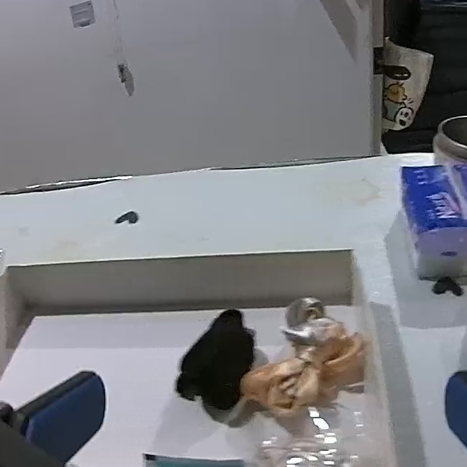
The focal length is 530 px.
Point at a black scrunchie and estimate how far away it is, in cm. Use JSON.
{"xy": [219, 364], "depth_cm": 36.9}
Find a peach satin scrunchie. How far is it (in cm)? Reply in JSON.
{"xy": [305, 378], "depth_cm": 34.9}
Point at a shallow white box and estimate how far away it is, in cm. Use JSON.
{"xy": [183, 276], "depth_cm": 44.3}
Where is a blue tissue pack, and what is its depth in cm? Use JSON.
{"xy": [444, 207], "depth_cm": 44.8}
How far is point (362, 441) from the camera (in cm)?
31.5
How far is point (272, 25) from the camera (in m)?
1.125
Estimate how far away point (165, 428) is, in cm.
35.2
